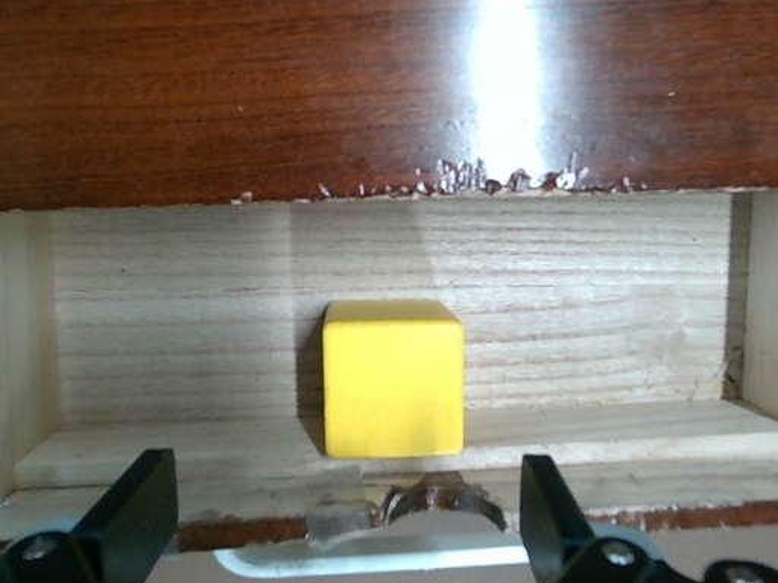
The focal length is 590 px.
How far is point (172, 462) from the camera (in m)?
0.15
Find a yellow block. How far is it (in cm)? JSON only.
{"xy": [394, 351], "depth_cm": 20.8}
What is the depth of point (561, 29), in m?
0.17
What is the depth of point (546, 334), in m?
0.26
